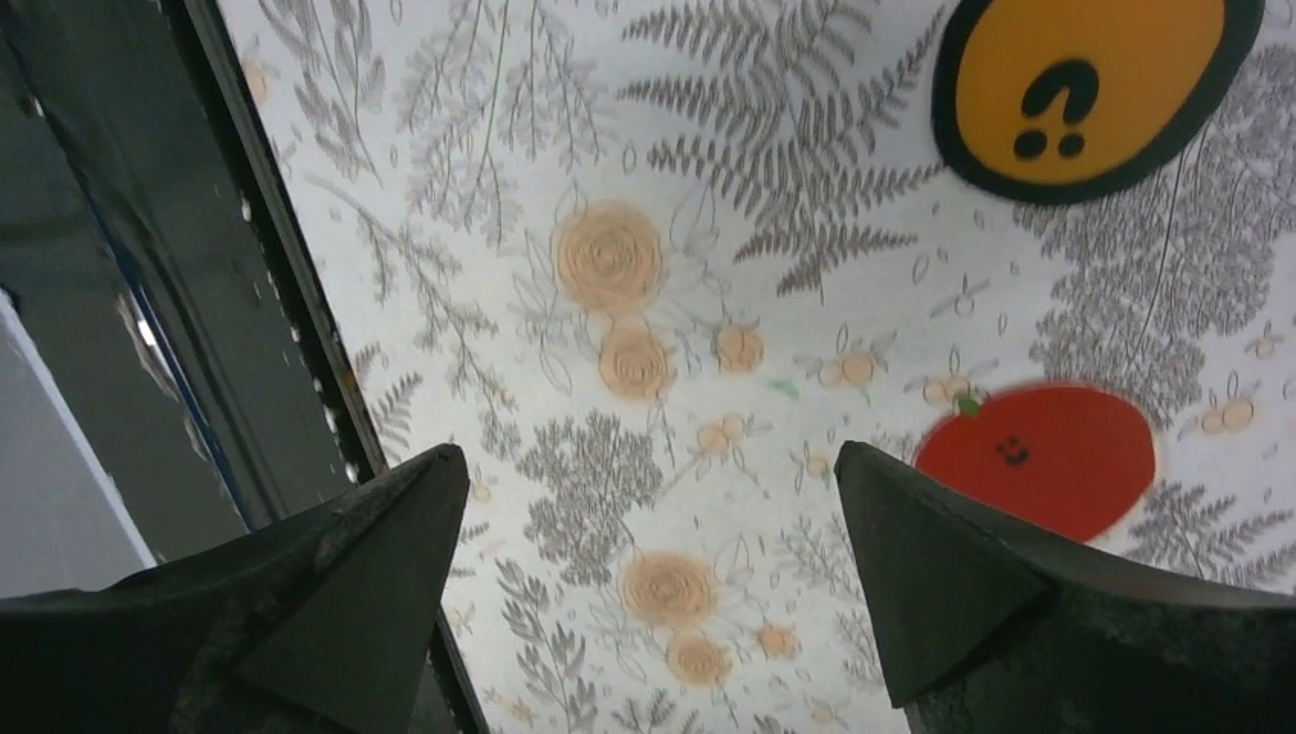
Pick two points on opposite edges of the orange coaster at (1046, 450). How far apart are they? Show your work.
Real span ≈ 7.6 cm
Edges: (960, 413), (1145, 488)
Span in pixels = √((1145 - 960)² + (488 - 413)²) = 200 px
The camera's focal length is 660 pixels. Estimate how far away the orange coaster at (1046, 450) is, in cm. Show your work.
Depth = focal length × real span / span in pixels = 660 × 7.6 / 200 = 25.1 cm
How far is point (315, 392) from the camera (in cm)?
27.2
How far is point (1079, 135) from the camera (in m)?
0.203
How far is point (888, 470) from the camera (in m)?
0.120
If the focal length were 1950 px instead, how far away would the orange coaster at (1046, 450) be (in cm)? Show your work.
Depth = focal length × real span / span in pixels = 1950 × 7.6 / 200 = 74.1 cm
